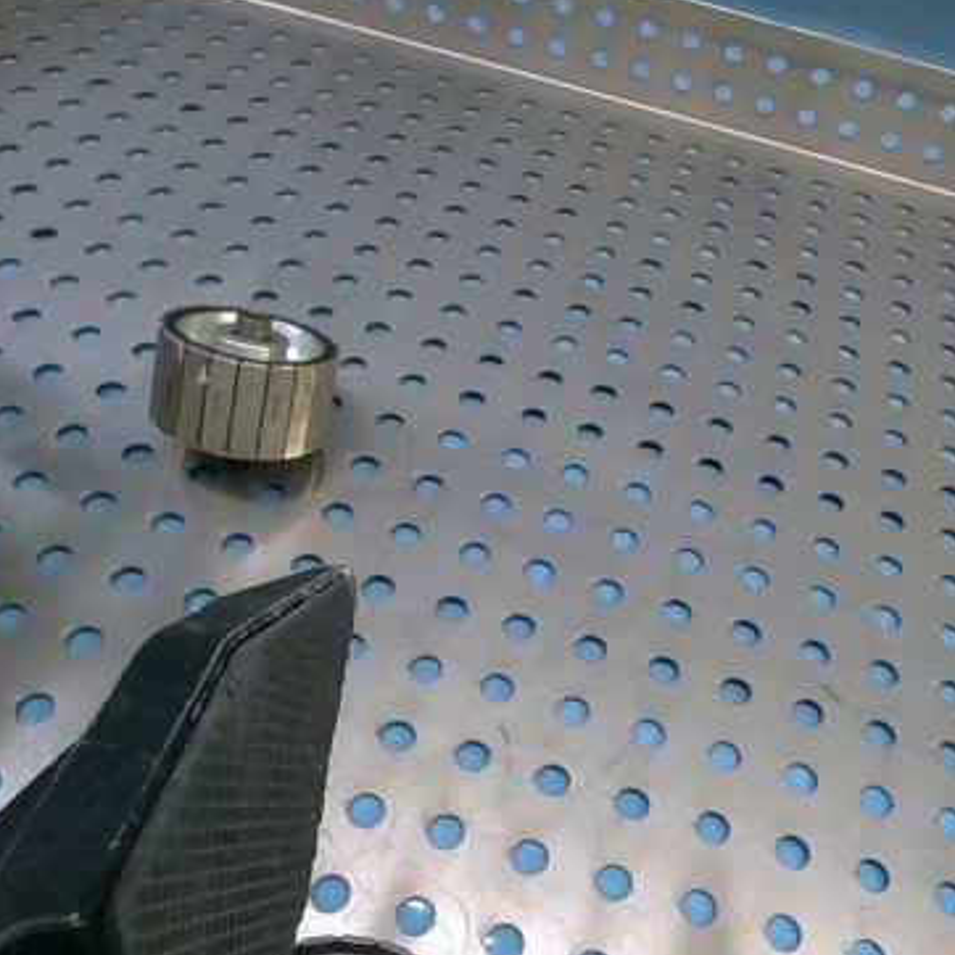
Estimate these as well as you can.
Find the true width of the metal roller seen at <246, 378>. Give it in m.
0.036 m

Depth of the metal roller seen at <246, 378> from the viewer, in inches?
It's roughly 8.4 in from the lens.

